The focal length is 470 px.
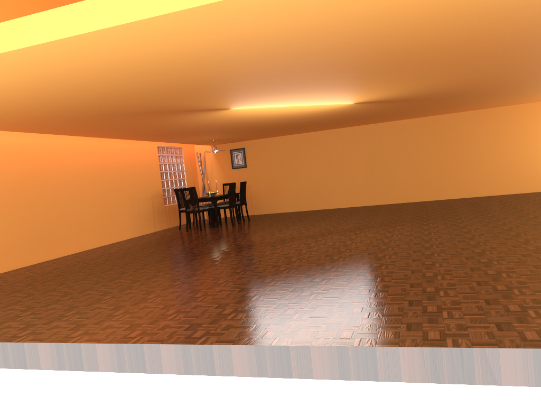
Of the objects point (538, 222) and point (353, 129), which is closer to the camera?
point (538, 222)

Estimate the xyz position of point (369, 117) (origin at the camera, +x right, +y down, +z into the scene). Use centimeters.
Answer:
(178, -154, 840)

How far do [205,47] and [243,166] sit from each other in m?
7.80

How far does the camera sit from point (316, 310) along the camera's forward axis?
2.86m

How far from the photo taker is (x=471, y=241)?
15.0 ft

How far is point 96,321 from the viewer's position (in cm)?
314

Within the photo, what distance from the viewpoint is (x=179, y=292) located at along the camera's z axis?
374 centimetres

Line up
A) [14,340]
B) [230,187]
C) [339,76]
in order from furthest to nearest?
[230,187] → [339,76] → [14,340]

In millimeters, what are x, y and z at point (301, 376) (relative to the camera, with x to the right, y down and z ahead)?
(153, 854, 2314)

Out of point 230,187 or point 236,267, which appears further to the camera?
point 230,187

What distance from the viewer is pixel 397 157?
32.1ft

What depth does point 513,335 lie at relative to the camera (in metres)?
2.14

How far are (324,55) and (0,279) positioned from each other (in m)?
4.40

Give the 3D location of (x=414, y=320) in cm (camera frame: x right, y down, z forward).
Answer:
(77, 62, 250)

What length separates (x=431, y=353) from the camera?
83.2 inches

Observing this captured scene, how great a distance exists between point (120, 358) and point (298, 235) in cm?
400

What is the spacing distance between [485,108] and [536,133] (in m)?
1.05

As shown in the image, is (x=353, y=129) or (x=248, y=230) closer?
(x=248, y=230)

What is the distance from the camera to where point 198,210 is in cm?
850

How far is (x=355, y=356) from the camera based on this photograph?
222cm

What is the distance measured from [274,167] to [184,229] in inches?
104

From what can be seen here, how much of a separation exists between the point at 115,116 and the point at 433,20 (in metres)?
3.67

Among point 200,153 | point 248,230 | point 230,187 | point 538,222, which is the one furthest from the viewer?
point 200,153
